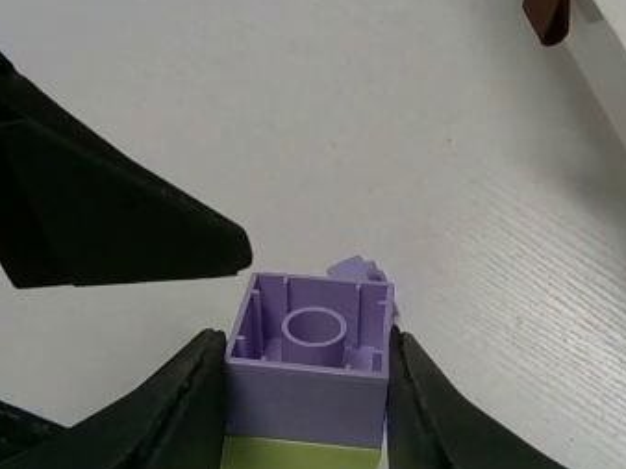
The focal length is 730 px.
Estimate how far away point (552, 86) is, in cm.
40.3
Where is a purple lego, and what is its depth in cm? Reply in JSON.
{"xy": [308, 345], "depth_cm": 14.3}
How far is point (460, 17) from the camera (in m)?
0.439
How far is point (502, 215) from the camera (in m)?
0.389
